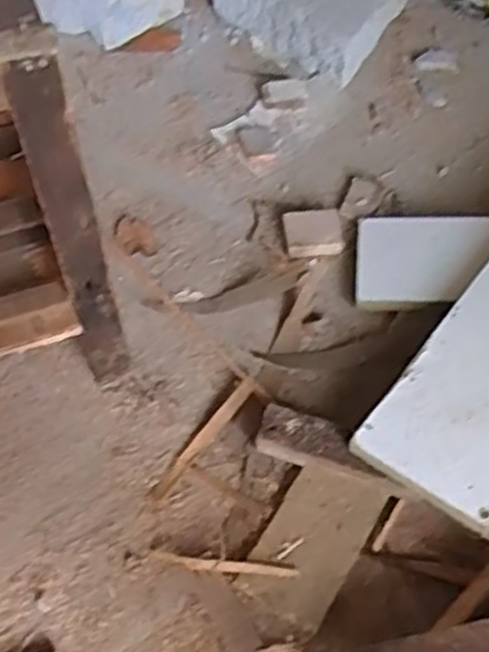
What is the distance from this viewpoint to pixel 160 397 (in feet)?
2.215

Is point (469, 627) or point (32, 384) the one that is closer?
point (469, 627)

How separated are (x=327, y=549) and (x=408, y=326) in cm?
20.8

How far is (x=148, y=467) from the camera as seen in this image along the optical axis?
2.109ft

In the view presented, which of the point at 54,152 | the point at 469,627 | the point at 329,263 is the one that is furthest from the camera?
the point at 329,263

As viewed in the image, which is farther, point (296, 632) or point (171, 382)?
point (171, 382)

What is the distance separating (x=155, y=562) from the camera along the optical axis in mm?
604

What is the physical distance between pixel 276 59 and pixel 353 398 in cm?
44.0

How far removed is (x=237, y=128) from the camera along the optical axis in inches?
32.91

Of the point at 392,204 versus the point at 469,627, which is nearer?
the point at 469,627

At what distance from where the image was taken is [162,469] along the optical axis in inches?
25.31

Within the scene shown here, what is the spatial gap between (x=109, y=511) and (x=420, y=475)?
0.243 metres

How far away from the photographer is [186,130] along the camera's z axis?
0.837 m

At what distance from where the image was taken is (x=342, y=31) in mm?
826

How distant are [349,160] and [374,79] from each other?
0.446 feet

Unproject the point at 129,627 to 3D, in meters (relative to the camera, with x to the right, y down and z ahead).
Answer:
(-0.083, 0.219, 0.582)

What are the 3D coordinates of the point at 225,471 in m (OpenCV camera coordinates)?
(-0.015, 0.118, 0.642)

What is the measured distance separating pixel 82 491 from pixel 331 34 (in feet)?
1.775

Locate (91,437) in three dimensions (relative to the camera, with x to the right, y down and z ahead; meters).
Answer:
(-0.125, 0.092, 0.658)

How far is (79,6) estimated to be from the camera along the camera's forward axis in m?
0.886

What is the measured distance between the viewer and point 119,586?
0.596 metres

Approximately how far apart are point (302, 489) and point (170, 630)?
0.466ft

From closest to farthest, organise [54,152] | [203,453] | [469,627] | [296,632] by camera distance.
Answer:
1. [54,152]
2. [469,627]
3. [296,632]
4. [203,453]
